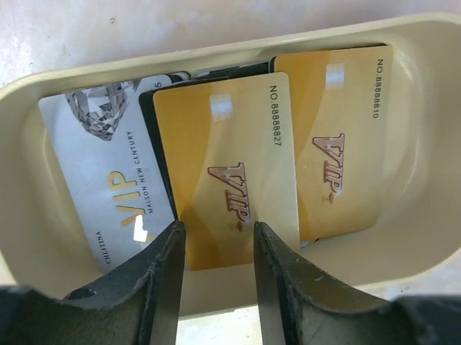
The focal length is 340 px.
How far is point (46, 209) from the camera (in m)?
0.15
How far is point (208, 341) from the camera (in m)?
0.20
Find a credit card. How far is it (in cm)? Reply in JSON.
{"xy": [92, 116], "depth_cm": 13.5}
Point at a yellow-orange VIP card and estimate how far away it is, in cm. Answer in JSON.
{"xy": [225, 128], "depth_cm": 13.4}
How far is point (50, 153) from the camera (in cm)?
14.3
